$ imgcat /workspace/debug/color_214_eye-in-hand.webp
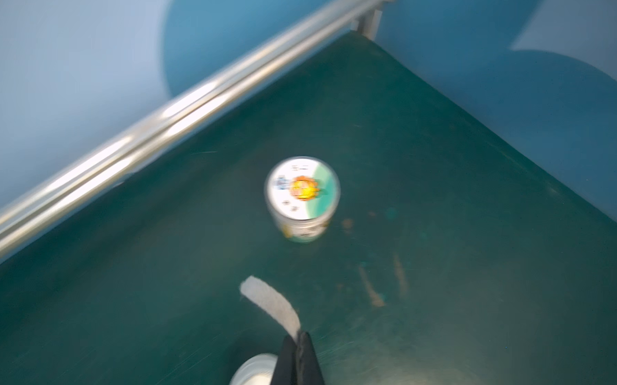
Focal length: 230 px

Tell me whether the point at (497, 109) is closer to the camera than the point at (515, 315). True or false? False
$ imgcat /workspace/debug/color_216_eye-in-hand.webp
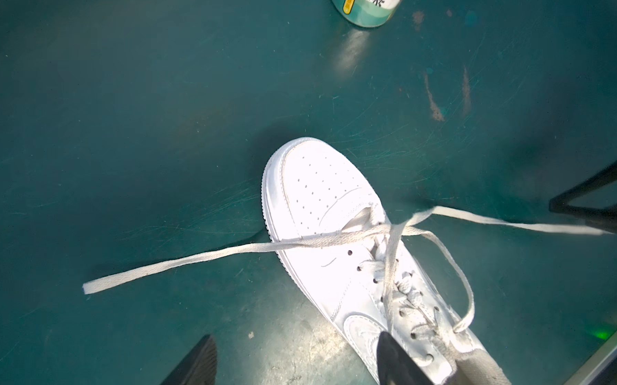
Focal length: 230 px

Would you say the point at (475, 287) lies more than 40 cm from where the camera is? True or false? False
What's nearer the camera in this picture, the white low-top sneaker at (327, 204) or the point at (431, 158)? The white low-top sneaker at (327, 204)
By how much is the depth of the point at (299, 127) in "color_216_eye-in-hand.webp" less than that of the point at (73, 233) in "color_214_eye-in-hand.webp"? 8.3 cm
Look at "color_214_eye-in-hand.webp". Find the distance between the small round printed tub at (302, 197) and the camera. Around 26.3 cm
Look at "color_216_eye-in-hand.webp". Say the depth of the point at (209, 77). Around 23.1 cm
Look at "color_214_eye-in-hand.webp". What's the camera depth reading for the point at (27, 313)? Around 28.1 cm
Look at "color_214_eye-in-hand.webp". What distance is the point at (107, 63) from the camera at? Around 26.8 cm
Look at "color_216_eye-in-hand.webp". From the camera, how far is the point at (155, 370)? Around 19.3 cm
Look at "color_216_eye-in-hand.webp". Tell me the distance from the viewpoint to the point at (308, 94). Around 24.9 cm
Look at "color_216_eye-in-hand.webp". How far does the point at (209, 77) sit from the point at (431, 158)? Around 24.8 cm
